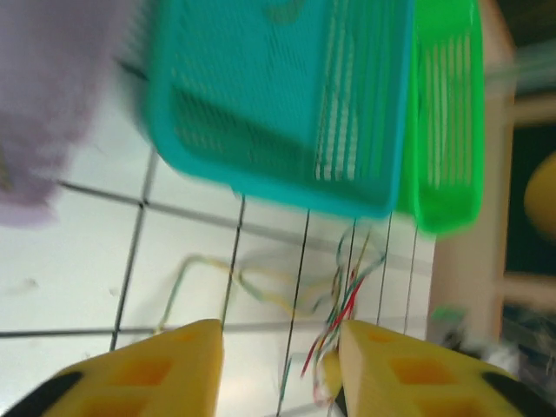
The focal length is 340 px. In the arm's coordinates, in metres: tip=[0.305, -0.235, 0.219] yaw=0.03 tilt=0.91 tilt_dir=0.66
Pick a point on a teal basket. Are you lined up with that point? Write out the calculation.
Teal basket: at (276, 100)
Where the gripper would land if lowered straight down: (66, 263)
Error right in the picture ~ 0.195 m
Error up in the picture ~ 0.158 m
Picture right, in the arm's axes = (cos(yaw), sin(yaw)) = (cos(0.03), sin(0.03)) = (1.000, 0.030)
Picture up, in the arm's axes = (-sin(yaw), cos(yaw)) = (-0.030, 1.000)
Move = error right * picture right + error up * picture up = 0.195 * (1.000, 0.030) + 0.158 * (-0.030, 1.000) = (0.190, 0.164) m
New position = tip + move = (0.305, -0.235) + (0.190, 0.164) = (0.495, -0.071) m
Distance to move = sqrt(0.190**2 + 0.164**2) = 0.251 m
Lined up (within 0.02 m)? 0.251 >= 0.02, so no
